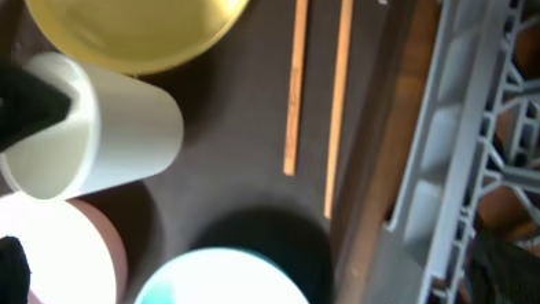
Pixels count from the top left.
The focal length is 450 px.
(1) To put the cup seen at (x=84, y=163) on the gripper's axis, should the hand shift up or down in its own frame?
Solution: down
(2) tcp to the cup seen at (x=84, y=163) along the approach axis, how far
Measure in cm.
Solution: approximately 11.5 cm
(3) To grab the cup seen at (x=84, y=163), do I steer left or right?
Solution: left
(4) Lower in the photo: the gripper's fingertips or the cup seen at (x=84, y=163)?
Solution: the gripper's fingertips
